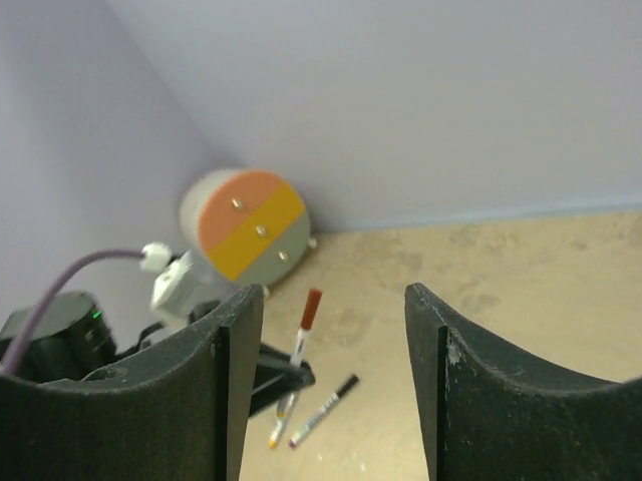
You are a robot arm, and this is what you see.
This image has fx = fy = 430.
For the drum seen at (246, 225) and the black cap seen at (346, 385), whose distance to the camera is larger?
drum

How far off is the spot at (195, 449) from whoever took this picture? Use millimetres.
78

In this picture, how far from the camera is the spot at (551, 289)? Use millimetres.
614

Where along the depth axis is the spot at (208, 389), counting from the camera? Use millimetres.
85

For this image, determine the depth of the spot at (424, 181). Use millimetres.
820

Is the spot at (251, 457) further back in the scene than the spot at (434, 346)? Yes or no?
Yes

